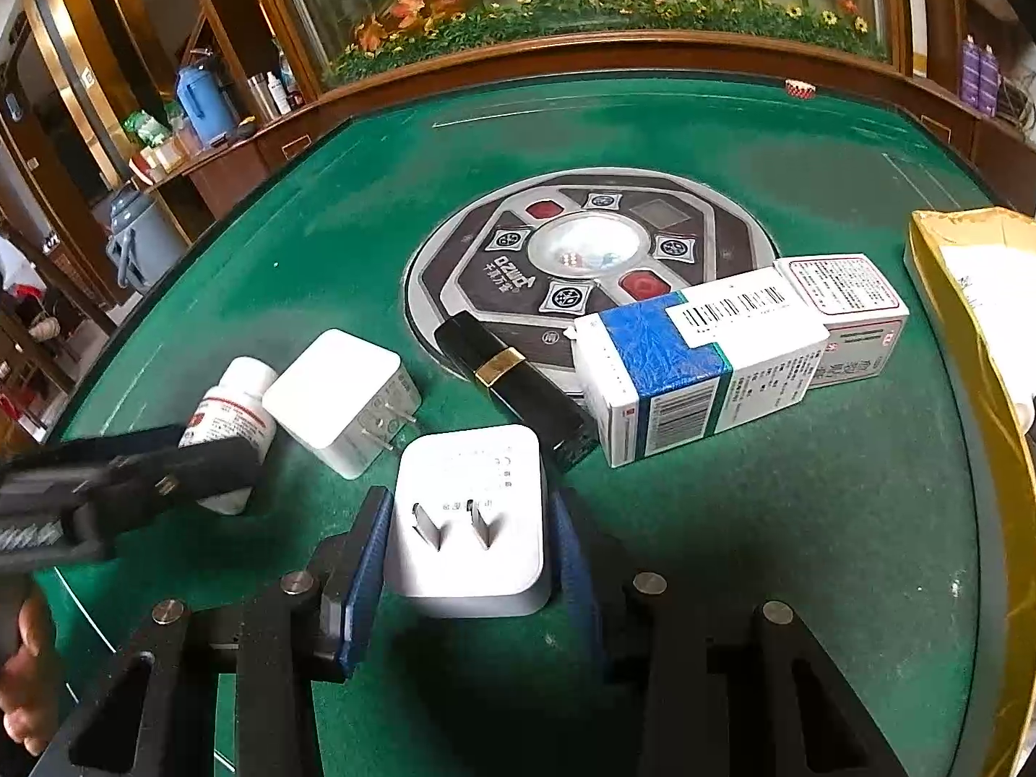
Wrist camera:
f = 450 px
[request] Listing the white charger and the black lipstick tube by position from left to right, someone accidentally reversed the order. Which ended up first, the white charger or the black lipstick tube?
[reply] the black lipstick tube
[request] Filling the blank in 'the black lipstick tube is to the ___ of the white charger', which word makes it false, left or right?
[reply] left
[request] Suppose a haze effect is added that grows stronger toward the bottom of the picture; which of the black lipstick tube or the white plug looks hazier?
[reply] the white plug
